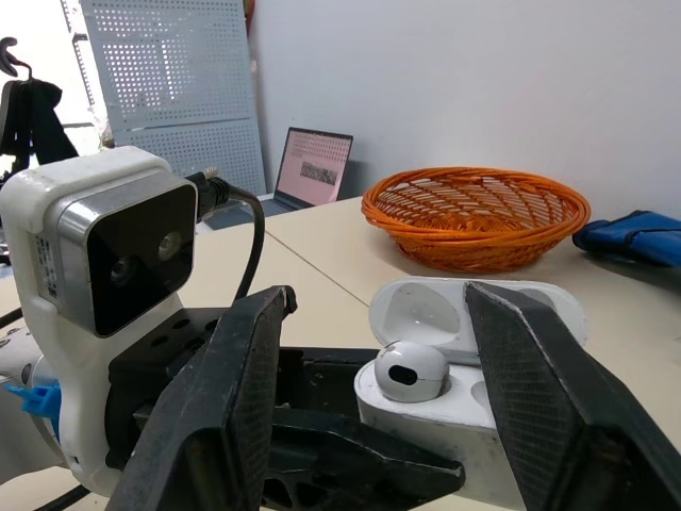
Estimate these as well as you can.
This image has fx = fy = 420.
Measured from the camera, the farther of the point at (346, 287) and the point at (394, 490) is the point at (346, 287).
The point at (337, 176) is at a depth of 1036 millimetres.
The scene depth at the point at (335, 430) is 98 millimetres.
The estimated depth of the point at (405, 184) from the camera is 695 millimetres.
Comparing the point at (592, 360) and the point at (513, 200), the more distant object is the point at (513, 200).
